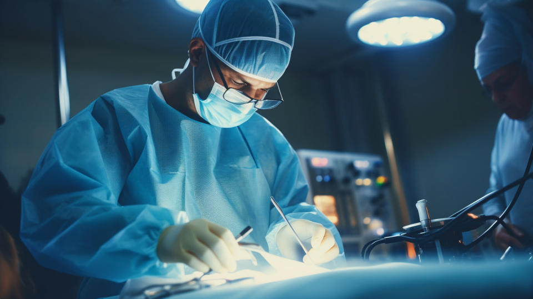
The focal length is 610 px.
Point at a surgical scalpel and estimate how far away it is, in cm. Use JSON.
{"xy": [288, 223], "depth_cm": 121.2}
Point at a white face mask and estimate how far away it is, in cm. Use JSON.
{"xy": [221, 106], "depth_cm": 132.6}
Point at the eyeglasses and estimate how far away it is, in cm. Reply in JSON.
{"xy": [246, 99], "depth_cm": 130.5}
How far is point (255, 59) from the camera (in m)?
1.270
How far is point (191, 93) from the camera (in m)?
1.364
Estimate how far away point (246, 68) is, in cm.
127.6
